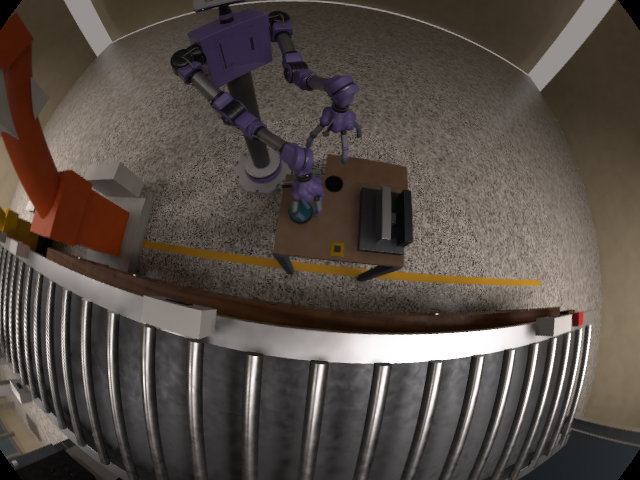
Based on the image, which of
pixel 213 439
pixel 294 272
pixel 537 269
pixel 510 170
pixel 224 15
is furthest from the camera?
pixel 510 170

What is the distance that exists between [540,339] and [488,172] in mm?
2122

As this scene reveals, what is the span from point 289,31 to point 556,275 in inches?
152.93

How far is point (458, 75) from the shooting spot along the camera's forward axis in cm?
274.6

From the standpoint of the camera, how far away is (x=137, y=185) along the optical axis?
1.677 m

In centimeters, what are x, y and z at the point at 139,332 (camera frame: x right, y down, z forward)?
(-92.2, 47.3, 85.7)

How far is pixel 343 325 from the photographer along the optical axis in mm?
1058

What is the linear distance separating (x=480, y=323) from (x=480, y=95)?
3.734 m

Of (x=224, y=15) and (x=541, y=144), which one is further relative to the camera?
(x=541, y=144)

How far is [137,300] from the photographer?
2.534 feet

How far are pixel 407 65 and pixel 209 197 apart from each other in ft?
11.005

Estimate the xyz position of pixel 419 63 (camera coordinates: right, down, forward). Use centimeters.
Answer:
(160.1, -284.0, 270.1)

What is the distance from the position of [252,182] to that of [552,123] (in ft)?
21.479

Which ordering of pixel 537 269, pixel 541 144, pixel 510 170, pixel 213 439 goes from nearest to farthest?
pixel 213 439, pixel 537 269, pixel 510 170, pixel 541 144

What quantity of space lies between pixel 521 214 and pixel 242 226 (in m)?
3.199

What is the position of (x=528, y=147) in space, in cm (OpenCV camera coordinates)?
(343.5, -152.4, 247.0)

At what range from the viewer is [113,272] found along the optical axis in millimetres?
1029

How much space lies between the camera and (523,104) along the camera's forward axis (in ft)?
9.364

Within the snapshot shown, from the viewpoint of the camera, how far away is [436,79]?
8.574 ft

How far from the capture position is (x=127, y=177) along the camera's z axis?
1513 mm

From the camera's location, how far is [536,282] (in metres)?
1.889

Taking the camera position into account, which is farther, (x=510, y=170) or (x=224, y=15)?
(x=510, y=170)

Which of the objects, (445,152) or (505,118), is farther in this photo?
(505,118)
